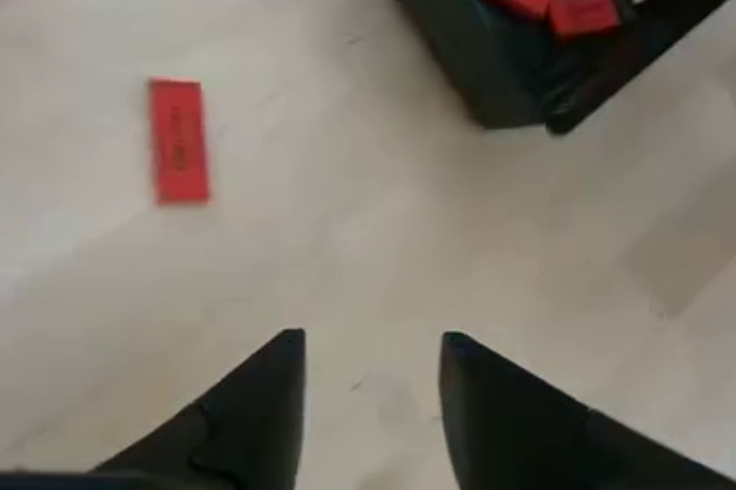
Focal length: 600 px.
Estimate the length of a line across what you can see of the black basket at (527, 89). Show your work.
True size ≈ 13.0 cm
Edge pixels: (415, 24), (696, 24)
Size in pixels = 696 - 415 = 281 px
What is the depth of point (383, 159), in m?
0.274
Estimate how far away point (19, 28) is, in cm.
22.6
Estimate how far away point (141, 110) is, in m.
0.239
